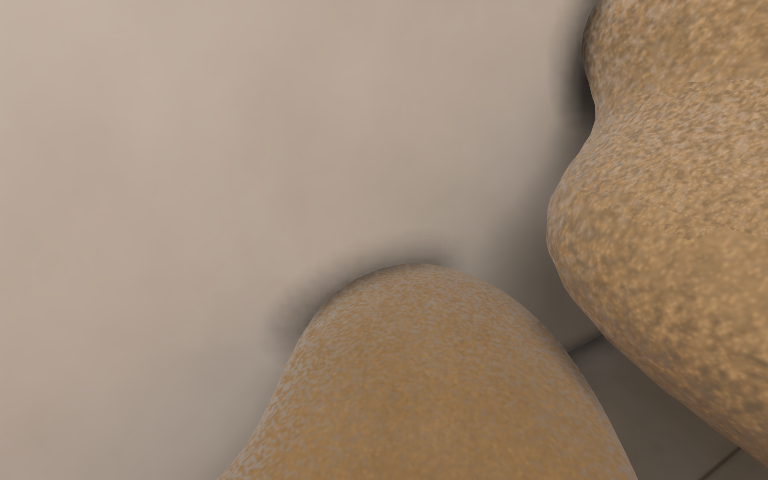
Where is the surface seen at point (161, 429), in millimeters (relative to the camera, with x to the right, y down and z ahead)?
(-228, 194, 468)

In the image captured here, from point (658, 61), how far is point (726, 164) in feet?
0.49

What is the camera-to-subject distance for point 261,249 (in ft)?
1.46

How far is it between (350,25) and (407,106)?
0.10 meters

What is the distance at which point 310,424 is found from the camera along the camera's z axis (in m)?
0.35

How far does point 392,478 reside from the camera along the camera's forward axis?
306mm

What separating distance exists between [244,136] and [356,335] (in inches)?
7.93

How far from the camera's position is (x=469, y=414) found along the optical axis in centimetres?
33.9

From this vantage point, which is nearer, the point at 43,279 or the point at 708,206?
the point at 708,206

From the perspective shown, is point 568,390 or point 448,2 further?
point 448,2

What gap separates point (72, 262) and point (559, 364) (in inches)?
16.32

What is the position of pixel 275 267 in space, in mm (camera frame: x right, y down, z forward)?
(-109, 28, 461)

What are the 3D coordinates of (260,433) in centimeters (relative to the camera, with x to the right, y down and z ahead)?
(-10.0, 15.7, 37.0)

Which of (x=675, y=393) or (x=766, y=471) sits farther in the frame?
(x=766, y=471)

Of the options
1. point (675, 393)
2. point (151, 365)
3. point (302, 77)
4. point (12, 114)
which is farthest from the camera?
point (151, 365)

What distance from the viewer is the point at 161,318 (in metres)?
0.42

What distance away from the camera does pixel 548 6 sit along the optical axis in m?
0.51

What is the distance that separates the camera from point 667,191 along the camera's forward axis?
0.34 meters

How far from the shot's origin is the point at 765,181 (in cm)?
30.7

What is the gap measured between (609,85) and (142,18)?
438mm

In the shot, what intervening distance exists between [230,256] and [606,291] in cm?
32.9

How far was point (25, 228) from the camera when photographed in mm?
343

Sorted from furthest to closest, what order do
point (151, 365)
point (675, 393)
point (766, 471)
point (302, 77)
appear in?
point (766, 471)
point (151, 365)
point (302, 77)
point (675, 393)
